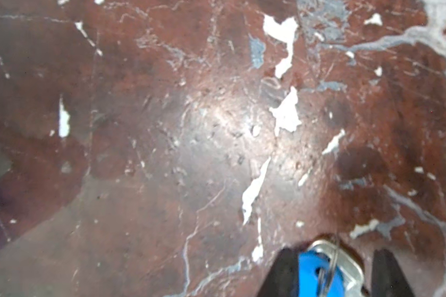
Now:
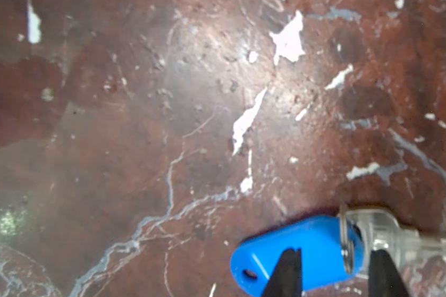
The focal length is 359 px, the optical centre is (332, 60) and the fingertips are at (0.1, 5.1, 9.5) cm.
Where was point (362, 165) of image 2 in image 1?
[363, 223]
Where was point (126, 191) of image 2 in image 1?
[145, 270]
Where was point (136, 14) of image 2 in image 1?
[154, 102]
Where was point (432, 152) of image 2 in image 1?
[425, 203]
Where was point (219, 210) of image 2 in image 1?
[233, 281]
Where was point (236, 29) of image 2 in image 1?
[240, 107]
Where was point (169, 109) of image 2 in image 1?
[184, 186]
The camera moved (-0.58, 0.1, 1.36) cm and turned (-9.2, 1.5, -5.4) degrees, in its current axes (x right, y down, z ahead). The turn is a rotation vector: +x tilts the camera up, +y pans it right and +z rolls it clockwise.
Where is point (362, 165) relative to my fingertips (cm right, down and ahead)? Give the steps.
In image 1: (363, 223)
Lens distortion: small
With the camera's turn undone = (363, 223) rotated by (9.2, -1.5, 5.4) degrees = (340, 159)
Parallax in x = 340 - 362 = -22 px
Pixels from centre = 340 - 332 = 8 px
Depth = (focal length * move right - pixels from centre * move ahead) / parallax = (359 * (-0.58) - 8 * 1.36) / (-22) = (-208.22 - 10.88) / (-22) = -219.1 / (-22) = 10.0 cm
Right of the camera: about 0.8 cm
Down from the camera: about 2.7 cm
Offset = (right, down, depth) - fingertips = (0.8, 2.7, 10.0) - (0.1, 5.1, 9.5) = (0.7, -2.4, 0.5) cm
Between the fingers? no
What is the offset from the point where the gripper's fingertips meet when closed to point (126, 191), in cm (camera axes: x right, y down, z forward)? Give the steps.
In image 1: (145, 270)
Lens distortion: small
With the camera's turn undone = (145, 270) rotated by (9.2, -1.5, 5.4) degrees = (132, 184)
Parallax in y = 184 - 191 = -7 px, too small to triangulate
Depth: about 12.5 cm
Right of the camera: about -7.2 cm
Down from the camera: about 4.3 cm
Offset = (right, down, depth) - fingertips = (-7.2, 4.3, 12.5) - (0.1, 5.1, 9.5) = (-7.3, -0.8, 3.0) cm
Between the fingers? no
